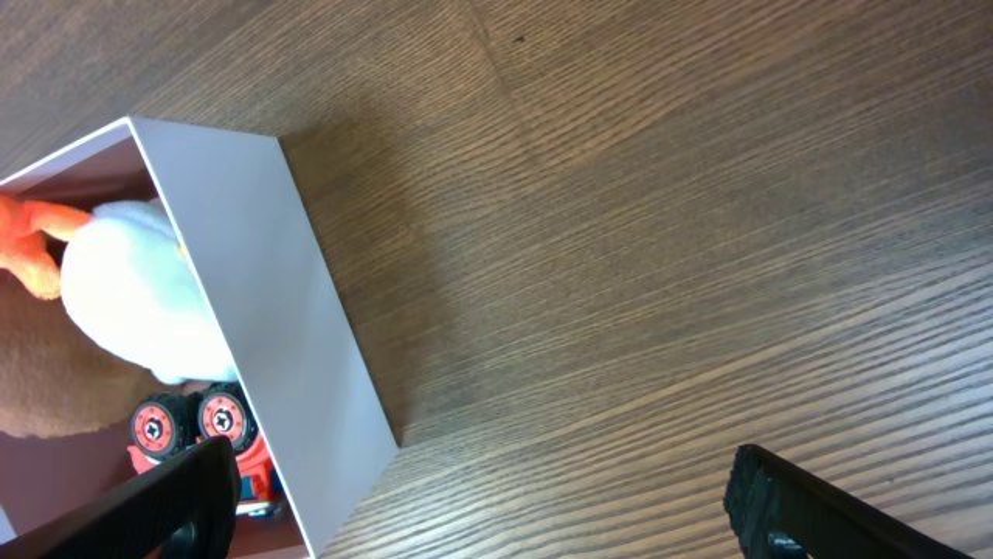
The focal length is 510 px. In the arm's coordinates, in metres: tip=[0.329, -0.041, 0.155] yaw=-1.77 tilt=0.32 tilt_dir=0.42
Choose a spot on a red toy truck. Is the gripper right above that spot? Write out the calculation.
Red toy truck: pixel (174, 420)
Going straight down, the gripper lands at: (555, 291)
Error right in the image ≈ -0.179 m
Error up in the image ≈ -0.061 m
Image right, in the arm's axes = (cos(yaw), sin(yaw)) = (cos(-1.77), sin(-1.77)) = (-0.198, -0.980)
Image up, in the arm's axes = (-sin(yaw), cos(yaw)) = (0.980, -0.198)
Move = error right × image right + error up × image up = -0.179 × (-0.198, -0.980) + (-0.061) × (0.980, -0.198) = (-0.024, 0.187) m
Goal = tip + move = (0.329, -0.041) + (-0.024, 0.187) = (0.305, 0.146) m
Length of the move = √((-0.024)² + 0.187²) = 0.189 m
Lined up (within 0.02 m)? 0.189 ≥ 0.02, so no
